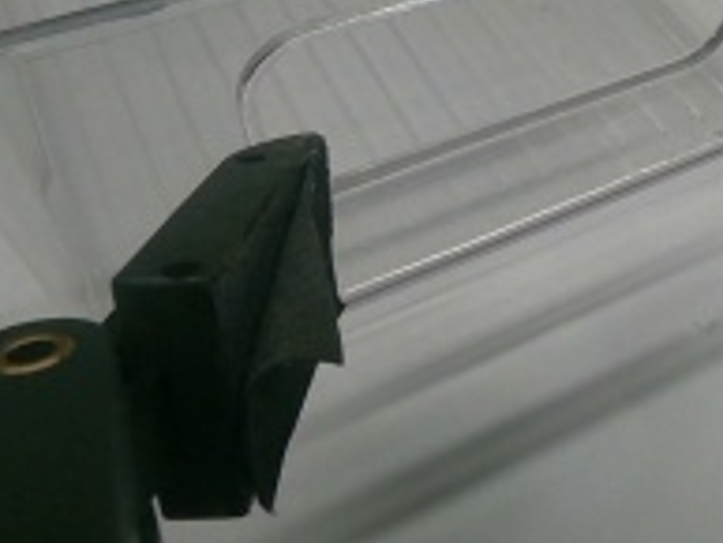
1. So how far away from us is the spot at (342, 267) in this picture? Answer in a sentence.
The camera is 0.168 m from the spot at (342, 267).
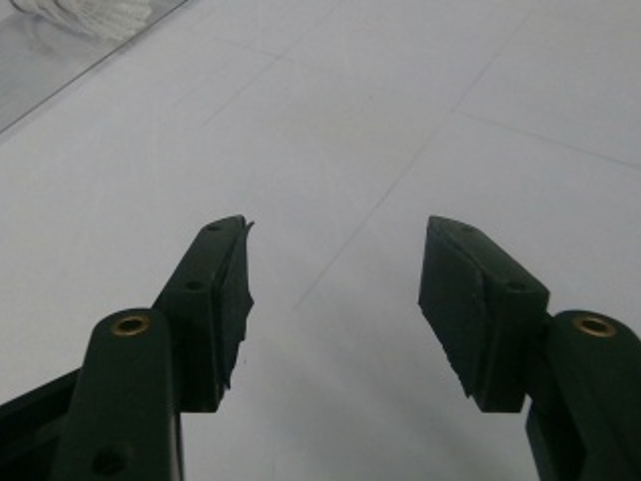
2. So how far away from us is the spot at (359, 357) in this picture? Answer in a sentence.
The camera is 0.162 m from the spot at (359, 357).
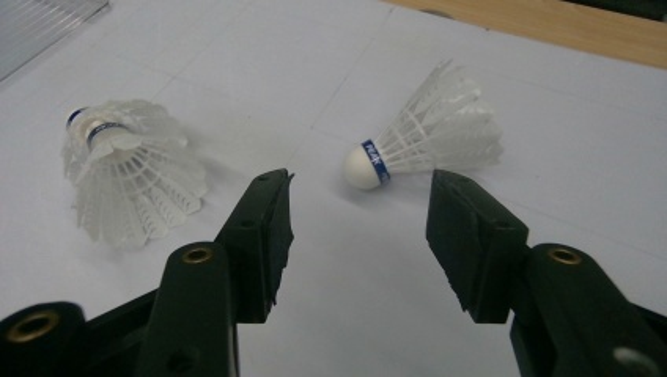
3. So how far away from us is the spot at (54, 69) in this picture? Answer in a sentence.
The camera is 0.271 m from the spot at (54, 69).
